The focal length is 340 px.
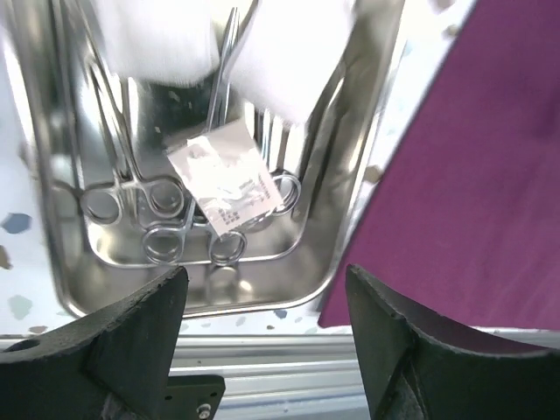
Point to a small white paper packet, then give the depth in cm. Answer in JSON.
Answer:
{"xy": [227, 179], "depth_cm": 21.0}

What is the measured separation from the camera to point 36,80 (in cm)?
16.1

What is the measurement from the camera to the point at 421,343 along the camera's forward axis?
7.1 centimetres

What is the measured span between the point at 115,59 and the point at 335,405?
0.42 m

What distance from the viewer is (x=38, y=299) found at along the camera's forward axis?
221mm

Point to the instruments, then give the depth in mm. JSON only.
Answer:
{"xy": [131, 197], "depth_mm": 204}

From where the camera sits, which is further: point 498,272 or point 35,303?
point 498,272

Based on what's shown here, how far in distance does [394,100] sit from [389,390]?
7.27 inches

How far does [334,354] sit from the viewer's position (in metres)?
0.36

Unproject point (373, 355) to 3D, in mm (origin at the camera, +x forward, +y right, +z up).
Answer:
(106, 27, -44)

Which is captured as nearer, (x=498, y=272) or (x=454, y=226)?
(x=454, y=226)

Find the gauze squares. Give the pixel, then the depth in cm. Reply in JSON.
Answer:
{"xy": [157, 35], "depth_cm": 16.6}

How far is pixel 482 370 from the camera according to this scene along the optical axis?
50mm

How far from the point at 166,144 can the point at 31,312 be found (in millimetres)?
149

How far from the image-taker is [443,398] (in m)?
0.06

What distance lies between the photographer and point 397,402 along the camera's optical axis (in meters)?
0.09

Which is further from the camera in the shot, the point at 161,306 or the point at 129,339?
the point at 161,306

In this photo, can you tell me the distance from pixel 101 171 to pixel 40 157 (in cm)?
2.9

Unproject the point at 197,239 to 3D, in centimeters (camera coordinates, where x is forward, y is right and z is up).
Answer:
(23.3, -6.0, -1.8)

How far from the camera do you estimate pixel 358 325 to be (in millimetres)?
125
